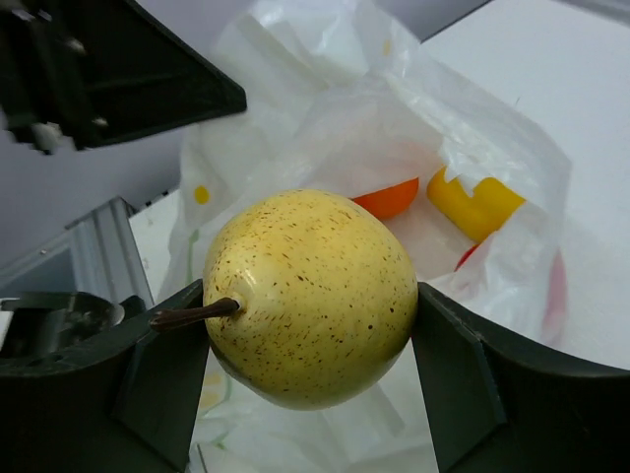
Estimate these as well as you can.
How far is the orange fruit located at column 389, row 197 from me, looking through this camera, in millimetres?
Approximately 381mm

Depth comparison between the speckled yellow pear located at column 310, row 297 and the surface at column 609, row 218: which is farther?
The surface at column 609, row 218

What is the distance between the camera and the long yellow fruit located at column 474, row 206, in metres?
Approximately 0.345m

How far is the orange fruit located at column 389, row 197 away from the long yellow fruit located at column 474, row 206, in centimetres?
Approximately 7.9cm

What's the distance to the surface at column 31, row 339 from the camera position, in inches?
Approximately 11.1in

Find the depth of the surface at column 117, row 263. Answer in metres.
Approximately 0.509m

